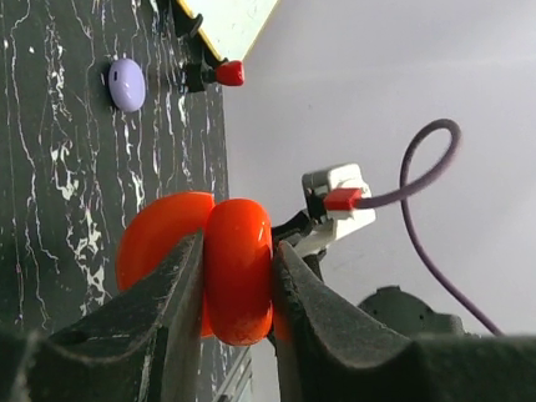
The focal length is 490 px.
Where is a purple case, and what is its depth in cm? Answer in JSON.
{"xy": [125, 84], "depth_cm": 43.7}
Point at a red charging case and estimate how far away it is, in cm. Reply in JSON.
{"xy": [237, 269], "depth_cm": 13.5}
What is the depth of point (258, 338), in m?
0.145
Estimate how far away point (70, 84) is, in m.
0.379
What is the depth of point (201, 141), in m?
0.727
